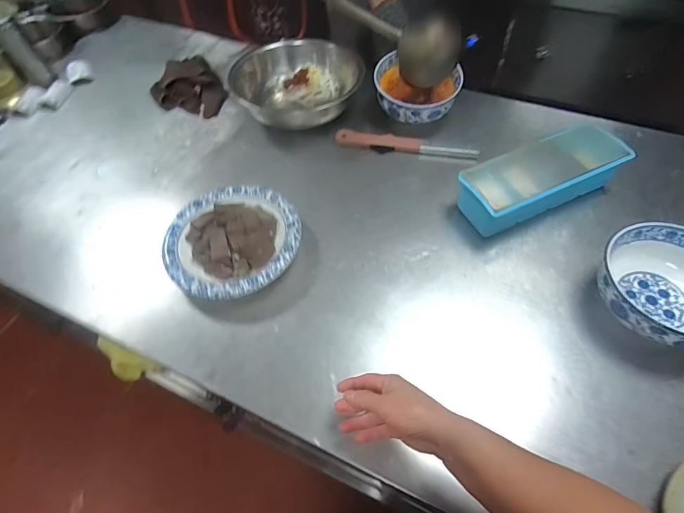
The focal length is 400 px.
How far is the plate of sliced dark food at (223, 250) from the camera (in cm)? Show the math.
Opposite edges: (162, 243), (300, 243)
Actual span: about 22.3 cm
Apparent span = 300 - 162 = 138 px
Depth = focal length * actual span / apparent span = 400 * 22.3 / 138 = 64.6 cm
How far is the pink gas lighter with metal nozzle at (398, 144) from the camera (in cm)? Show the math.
Opposite edges: (334, 136), (479, 154)
Actual span: about 28.6 cm
Apparent span = sqrt((479 - 334)^2 + (154 - 136)^2) = 146 px
Depth = focal length * actual span / apparent span = 400 * 28.6 / 146 = 78.4 cm
